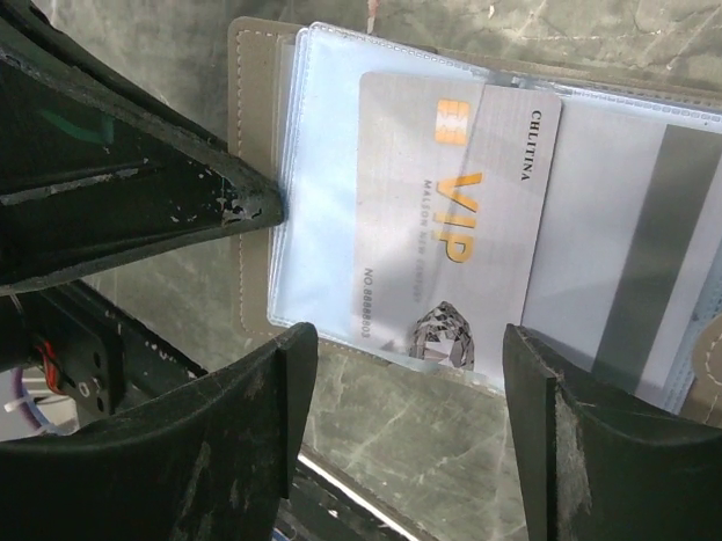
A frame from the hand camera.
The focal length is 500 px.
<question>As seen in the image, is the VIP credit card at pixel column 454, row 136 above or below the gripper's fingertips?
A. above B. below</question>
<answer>A</answer>
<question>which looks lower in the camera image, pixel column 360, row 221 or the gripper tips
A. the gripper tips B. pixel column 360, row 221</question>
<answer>A</answer>
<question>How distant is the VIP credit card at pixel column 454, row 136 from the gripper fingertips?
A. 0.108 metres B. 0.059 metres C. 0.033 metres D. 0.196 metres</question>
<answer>B</answer>
